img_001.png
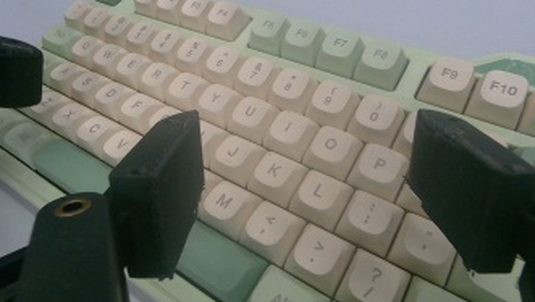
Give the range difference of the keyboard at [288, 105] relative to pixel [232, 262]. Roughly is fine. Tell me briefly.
Approximately 0.03 meters.
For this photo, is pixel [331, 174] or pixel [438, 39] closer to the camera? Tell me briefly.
That's pixel [331, 174].
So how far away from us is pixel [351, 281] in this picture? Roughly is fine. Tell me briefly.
Maybe 0.10 meters.
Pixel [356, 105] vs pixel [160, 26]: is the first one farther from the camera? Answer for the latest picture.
No
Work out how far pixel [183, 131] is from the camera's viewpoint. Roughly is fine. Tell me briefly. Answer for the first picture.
Its depth is about 0.09 meters.
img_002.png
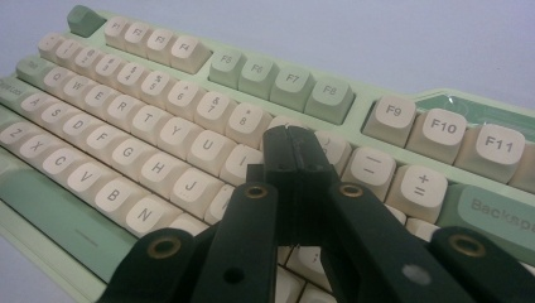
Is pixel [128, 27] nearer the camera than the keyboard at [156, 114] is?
No
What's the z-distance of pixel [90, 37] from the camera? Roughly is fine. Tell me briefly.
Approximately 0.18 meters.
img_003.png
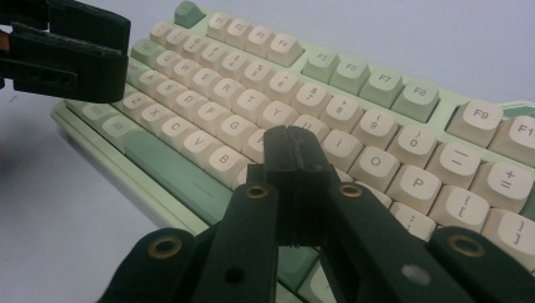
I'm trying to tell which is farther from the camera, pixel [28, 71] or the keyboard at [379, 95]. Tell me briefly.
It's the keyboard at [379, 95].
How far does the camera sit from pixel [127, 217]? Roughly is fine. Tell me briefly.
Close to 0.15 meters.
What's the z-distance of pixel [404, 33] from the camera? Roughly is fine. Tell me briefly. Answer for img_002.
Close to 0.20 meters.
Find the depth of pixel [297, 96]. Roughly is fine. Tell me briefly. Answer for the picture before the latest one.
Its depth is about 0.13 meters.
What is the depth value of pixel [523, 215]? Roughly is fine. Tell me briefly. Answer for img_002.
Close to 0.09 meters.
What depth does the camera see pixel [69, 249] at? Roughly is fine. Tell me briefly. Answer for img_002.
Looks like 0.11 meters.
